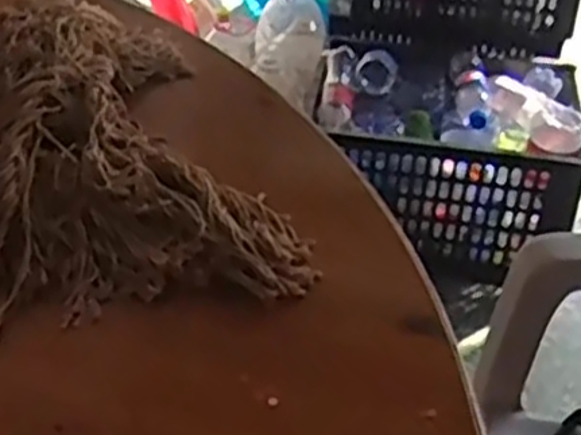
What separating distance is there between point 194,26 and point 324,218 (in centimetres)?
152.1

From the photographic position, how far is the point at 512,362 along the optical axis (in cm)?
90.5

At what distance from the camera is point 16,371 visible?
0.507 m

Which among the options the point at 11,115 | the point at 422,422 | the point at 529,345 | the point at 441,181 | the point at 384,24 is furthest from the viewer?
the point at 384,24

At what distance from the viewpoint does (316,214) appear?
62.2cm

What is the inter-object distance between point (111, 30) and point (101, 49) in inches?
1.73

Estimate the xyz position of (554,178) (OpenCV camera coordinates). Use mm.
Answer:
(443, -66, 1550)

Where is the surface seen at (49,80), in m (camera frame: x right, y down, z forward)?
(-0.170, -0.097, 0.642)

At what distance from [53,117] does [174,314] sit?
7.00 inches

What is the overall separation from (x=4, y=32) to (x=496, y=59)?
1.199 metres

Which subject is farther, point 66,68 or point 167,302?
point 66,68

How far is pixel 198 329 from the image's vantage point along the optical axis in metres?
0.531

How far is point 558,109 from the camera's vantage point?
1520 mm

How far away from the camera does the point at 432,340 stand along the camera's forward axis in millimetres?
539

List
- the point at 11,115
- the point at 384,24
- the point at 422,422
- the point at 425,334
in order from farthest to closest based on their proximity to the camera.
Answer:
the point at 384,24, the point at 11,115, the point at 425,334, the point at 422,422

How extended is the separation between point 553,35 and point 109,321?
1.431 meters

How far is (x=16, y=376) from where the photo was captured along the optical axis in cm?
50.4

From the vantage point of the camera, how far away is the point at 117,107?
66.4 centimetres

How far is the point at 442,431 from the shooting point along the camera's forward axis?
0.484 meters

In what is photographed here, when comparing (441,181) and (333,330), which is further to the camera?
(441,181)

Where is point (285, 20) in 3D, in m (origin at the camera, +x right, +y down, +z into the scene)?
(-0.011, -0.385, 1.788)

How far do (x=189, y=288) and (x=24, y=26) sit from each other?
0.915 feet

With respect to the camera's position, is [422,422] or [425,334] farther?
[425,334]
